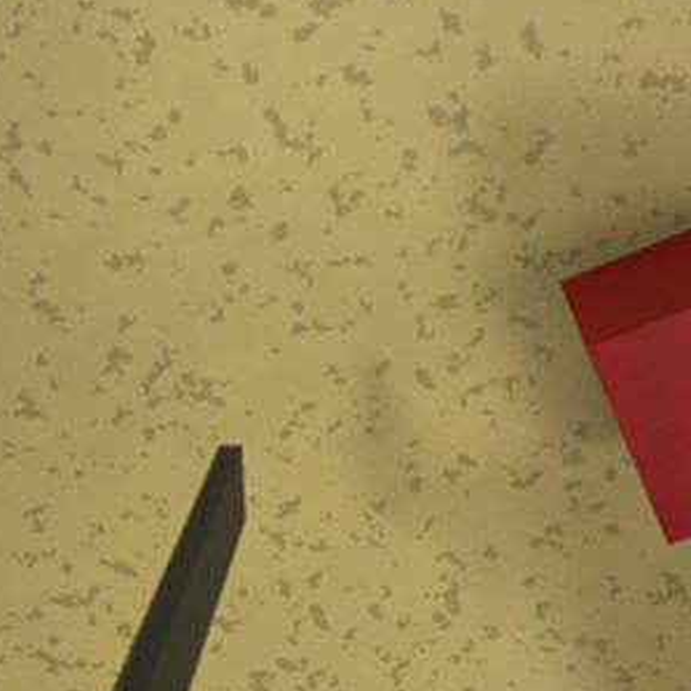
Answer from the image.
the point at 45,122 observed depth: 22.9 cm
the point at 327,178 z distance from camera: 22.7 cm
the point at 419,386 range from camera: 24.3 cm
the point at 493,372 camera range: 23.9 cm
